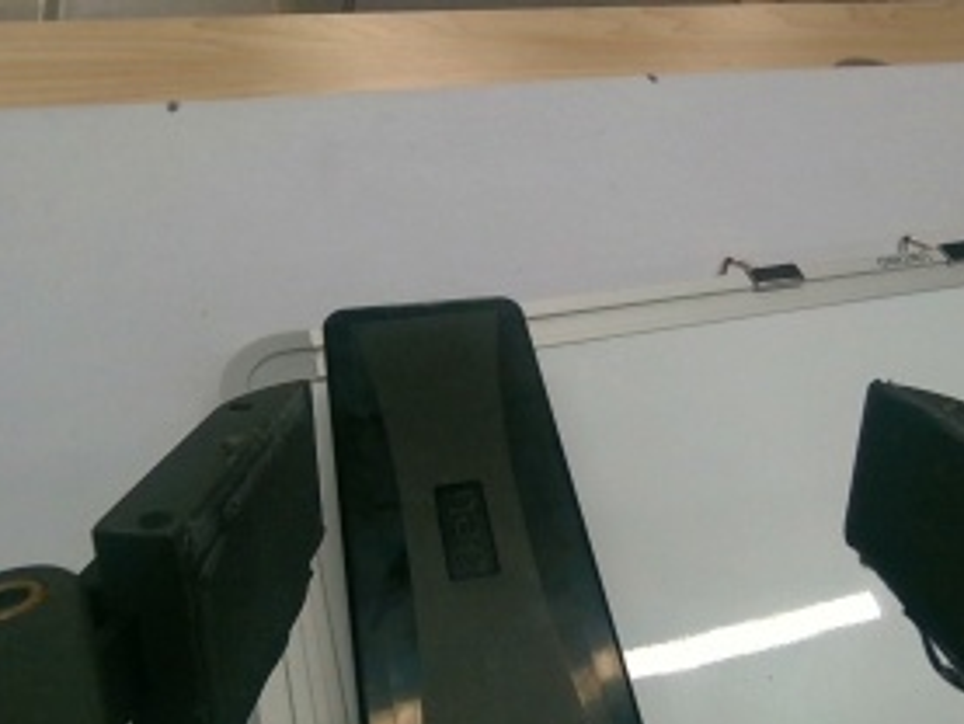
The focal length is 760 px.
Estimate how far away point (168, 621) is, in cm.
6.7
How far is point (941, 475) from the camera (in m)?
0.084
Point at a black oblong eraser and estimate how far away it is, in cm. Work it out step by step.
Pixel: (468, 576)
Edge pixels: (349, 587), (591, 563)
Apparent size = √((591 - 349)² + (587 - 563)²) = 243 px
Actual size ≈ 4.7 cm
Distance = focal length · actual size / apparent size = 760 · 4.7 / 243 = 14.7 cm
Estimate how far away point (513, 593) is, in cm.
14.5
